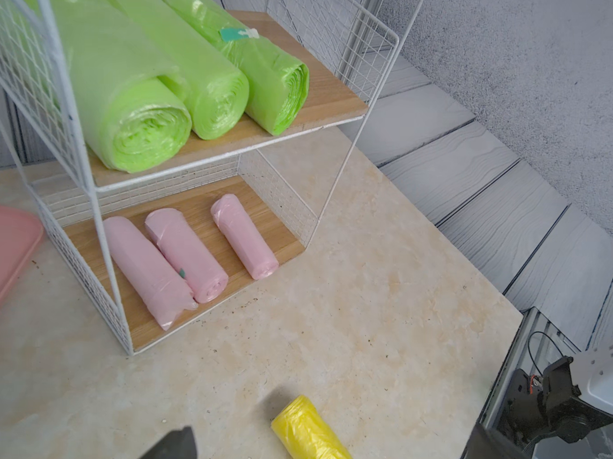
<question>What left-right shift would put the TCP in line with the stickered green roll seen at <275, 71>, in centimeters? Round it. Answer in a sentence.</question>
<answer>In the left-right direction, the stickered green roll seen at <275, 71> is displaced from the claw by 4 centimeters to the left.</answer>
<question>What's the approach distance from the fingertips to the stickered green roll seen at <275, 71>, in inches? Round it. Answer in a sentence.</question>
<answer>The approach depth from the fingertips to the stickered green roll seen at <275, 71> is about 8 inches.</answer>
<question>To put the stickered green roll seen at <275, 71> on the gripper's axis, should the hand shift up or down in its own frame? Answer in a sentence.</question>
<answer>In the tool frame, the vertical direction toward the stickered green roll seen at <275, 71> is up.</answer>
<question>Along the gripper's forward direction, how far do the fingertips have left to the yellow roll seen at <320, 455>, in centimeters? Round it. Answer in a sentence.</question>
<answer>For the fingertips to be even with the yellow roll seen at <320, 455>, the arm must advance 15 centimeters.</answer>
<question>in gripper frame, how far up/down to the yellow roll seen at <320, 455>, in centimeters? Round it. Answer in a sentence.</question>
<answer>The up/down move of the end effector in its own frame that lines it up with the yellow roll seen at <320, 455> is 23 centimeters down.</answer>
